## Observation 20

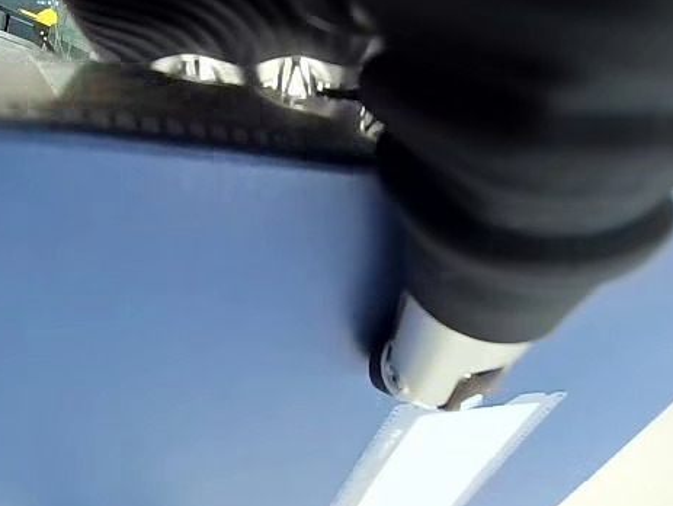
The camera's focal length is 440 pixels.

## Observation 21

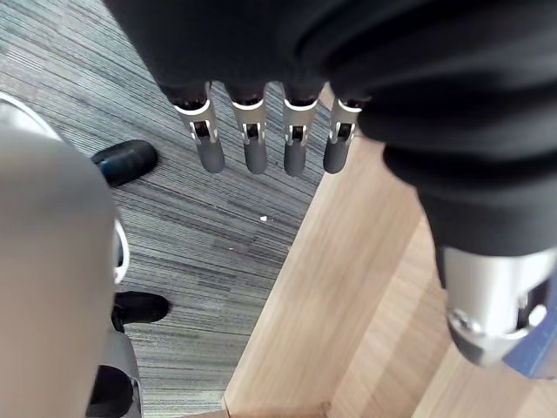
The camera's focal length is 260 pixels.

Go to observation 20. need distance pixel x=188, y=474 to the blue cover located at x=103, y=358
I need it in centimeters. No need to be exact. The Euclidean distance from pixel x=188, y=474 to the blue cover located at x=103, y=358 measures 4cm.
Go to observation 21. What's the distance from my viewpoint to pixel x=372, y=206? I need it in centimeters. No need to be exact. Measured from the camera, pixel x=372, y=206 is 73cm away.
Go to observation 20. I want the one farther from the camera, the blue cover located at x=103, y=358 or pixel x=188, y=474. Looking at the blue cover located at x=103, y=358 and pixel x=188, y=474, the one further back is pixel x=188, y=474.
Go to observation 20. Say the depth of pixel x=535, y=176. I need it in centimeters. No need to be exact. The camera is separated from pixel x=535, y=176 by 6cm.
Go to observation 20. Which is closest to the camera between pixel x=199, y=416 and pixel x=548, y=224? Of pixel x=199, y=416 and pixel x=548, y=224, the camera is closer to pixel x=548, y=224.
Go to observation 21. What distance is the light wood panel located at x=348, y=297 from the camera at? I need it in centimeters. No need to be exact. The light wood panel located at x=348, y=297 appears at a camera distance of 78cm.
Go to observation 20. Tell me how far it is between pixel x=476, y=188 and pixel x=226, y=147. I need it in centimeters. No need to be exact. Pixel x=226, y=147 lies at a distance from pixel x=476, y=188 of about 4cm.
